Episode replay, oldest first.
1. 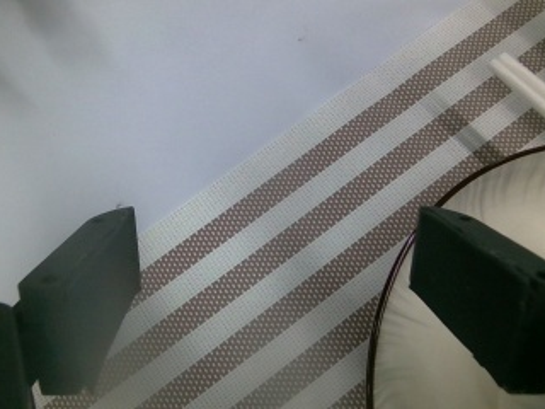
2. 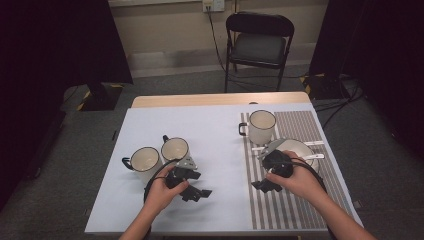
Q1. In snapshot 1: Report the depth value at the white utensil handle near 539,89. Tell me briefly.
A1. It's about 14.4 centimeters away.

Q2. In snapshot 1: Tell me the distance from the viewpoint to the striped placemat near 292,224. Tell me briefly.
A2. Roughly 16.7 centimeters.

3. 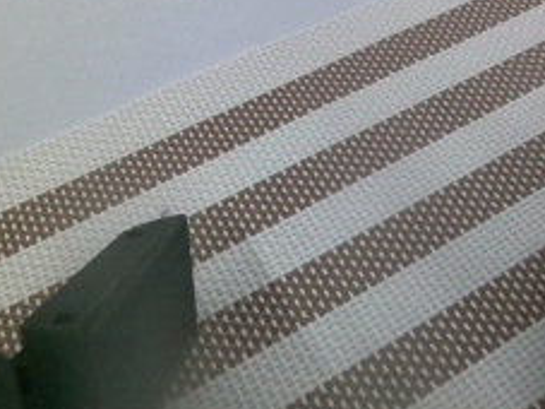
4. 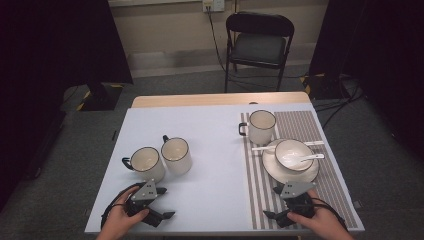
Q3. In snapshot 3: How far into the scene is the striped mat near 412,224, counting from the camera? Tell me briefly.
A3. The striped mat near 412,224 sits about 11.0 centimeters away.

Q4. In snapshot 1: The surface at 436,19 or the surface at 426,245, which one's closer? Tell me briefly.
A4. The surface at 426,245.

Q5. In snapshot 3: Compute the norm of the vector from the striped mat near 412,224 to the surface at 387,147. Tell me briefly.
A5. Roughly 2.1 centimeters.

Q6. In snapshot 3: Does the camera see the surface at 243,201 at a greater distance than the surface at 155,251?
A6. Yes.

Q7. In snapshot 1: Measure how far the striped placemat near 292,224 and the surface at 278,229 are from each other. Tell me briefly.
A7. My estimate is 0.7 centimeters.

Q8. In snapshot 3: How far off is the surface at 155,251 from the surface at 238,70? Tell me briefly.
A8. Estimated: 7.1 centimeters.

